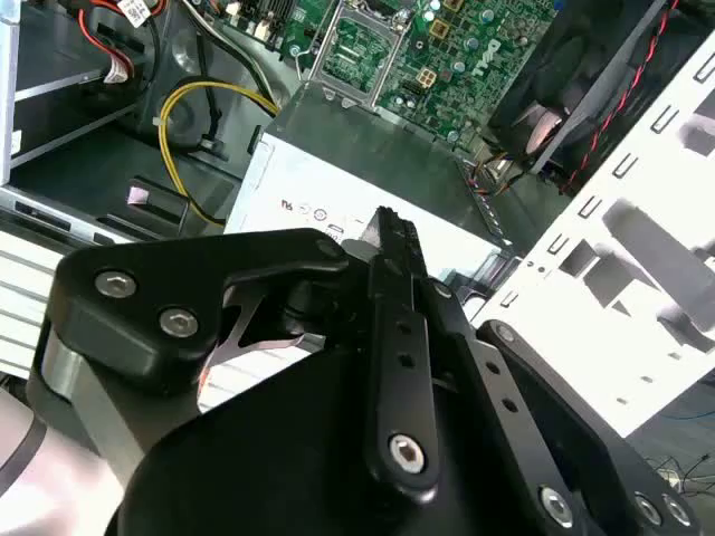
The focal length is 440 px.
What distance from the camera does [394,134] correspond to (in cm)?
32.0

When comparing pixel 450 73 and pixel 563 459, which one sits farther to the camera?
pixel 450 73

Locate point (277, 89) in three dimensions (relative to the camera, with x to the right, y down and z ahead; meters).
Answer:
(-0.060, -0.134, 0.336)

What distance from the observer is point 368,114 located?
1.089 ft

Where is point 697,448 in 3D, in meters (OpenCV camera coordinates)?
(1.454, 0.780, 1.864)

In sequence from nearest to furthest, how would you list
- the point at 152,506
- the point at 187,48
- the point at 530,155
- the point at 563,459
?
the point at 152,506 < the point at 563,459 < the point at 530,155 < the point at 187,48

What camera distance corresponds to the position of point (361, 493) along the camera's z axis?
0.202 ft

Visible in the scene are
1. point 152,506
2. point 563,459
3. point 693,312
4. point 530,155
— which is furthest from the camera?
point 693,312

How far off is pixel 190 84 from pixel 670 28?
25.6 centimetres

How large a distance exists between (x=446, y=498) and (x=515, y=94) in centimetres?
26.1

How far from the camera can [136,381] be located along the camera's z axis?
0.232 ft

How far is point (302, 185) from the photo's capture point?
216 mm

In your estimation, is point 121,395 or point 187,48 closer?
point 121,395

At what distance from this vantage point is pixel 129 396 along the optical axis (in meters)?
0.070

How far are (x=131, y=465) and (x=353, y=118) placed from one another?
269 mm

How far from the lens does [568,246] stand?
0.211 m

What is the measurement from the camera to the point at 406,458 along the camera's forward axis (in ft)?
0.209

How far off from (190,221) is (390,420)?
24.9cm

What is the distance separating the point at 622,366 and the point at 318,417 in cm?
51.6

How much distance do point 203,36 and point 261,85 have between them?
5.5 cm

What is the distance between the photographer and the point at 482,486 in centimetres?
7.2

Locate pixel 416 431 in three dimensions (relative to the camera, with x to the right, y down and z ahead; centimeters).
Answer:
(0.9, 2.6, 6.8)

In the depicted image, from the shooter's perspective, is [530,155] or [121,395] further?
[530,155]
